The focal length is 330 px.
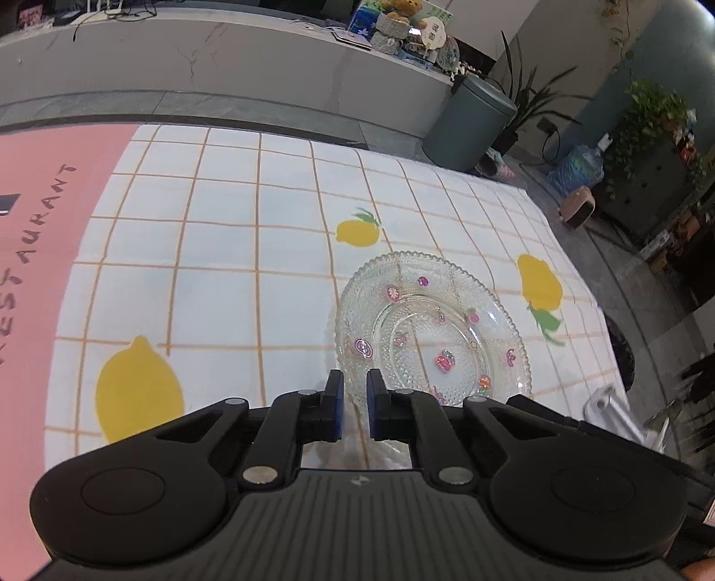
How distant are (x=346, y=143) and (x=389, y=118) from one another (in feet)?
1.050

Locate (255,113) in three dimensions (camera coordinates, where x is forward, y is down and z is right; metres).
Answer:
(1.047, -0.678, -0.376)

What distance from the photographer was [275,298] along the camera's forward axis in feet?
0.646

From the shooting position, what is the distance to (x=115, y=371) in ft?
0.442

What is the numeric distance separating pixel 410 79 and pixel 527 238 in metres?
1.117

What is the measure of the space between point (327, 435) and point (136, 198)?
0.691 feet

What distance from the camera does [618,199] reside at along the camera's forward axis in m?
1.930

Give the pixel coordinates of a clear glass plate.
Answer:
[429, 330]

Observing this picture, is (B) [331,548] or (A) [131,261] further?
(A) [131,261]

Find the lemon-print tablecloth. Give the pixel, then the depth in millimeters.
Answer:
(250, 295), 191 millimeters

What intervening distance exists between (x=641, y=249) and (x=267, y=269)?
3856 millimetres

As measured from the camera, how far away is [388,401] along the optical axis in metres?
0.109

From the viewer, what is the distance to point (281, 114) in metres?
1.099

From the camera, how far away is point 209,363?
160 mm

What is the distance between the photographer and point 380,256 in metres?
0.237

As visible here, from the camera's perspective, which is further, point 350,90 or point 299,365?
point 350,90

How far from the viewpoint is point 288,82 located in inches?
42.29

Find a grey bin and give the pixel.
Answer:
(469,120)

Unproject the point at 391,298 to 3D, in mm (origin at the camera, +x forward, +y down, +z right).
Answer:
(222, 0, 22)

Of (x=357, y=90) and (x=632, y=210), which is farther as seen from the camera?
(x=632, y=210)

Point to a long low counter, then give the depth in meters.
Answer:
(223, 67), 0.946 meters

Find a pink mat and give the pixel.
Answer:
[44, 268]
